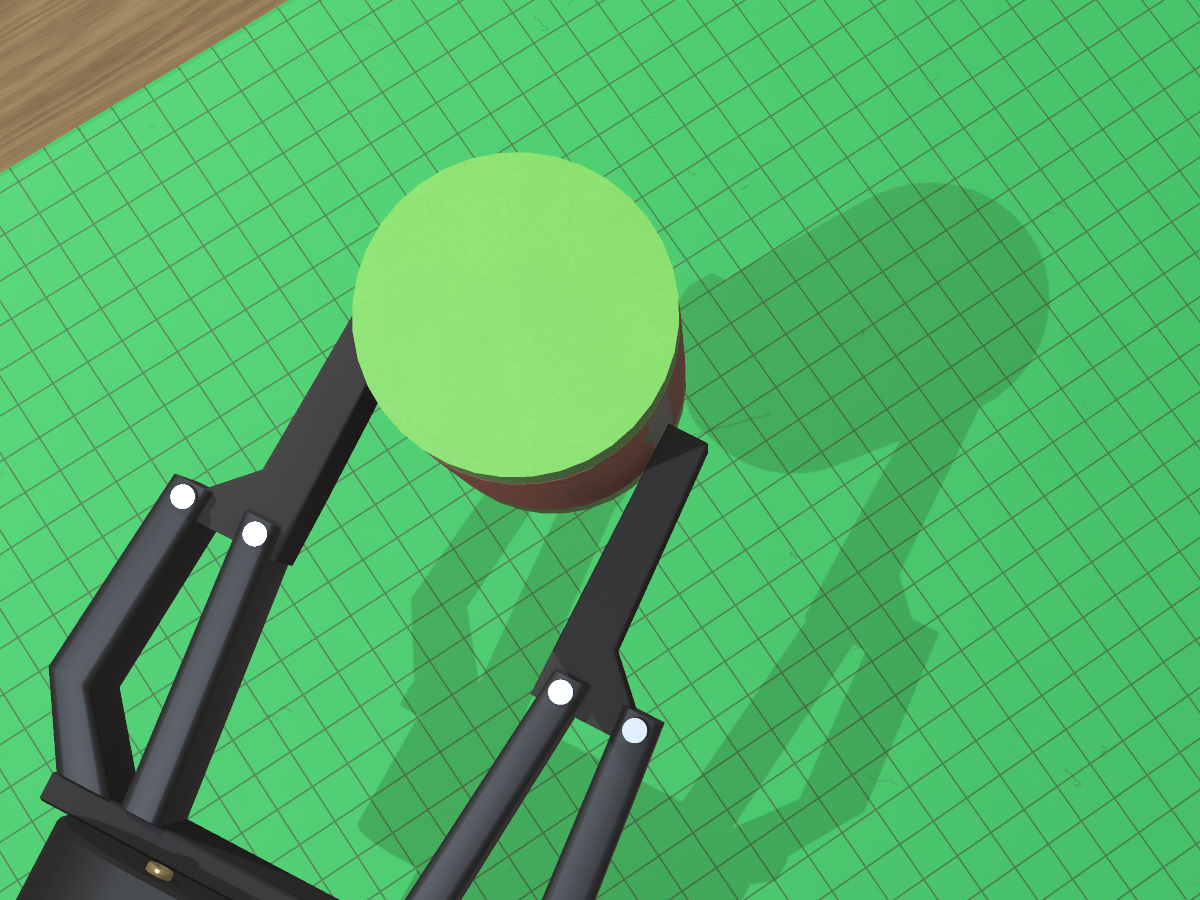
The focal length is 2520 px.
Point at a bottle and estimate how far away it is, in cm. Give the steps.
Position in the image: (524, 330)
Opposite edges: (432, 457), (626, 194)
Size in the image = sqrt((626 - 432)^2 + (457 - 194)^2) = 327 px
Physical size ≈ 5.2 cm
Distance from the camera = focal length * physical size / size in the image = 2520 * 5.2 / 327 = 40.1 cm
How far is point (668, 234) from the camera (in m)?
0.70
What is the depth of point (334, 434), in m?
0.46
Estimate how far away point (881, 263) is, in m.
0.70
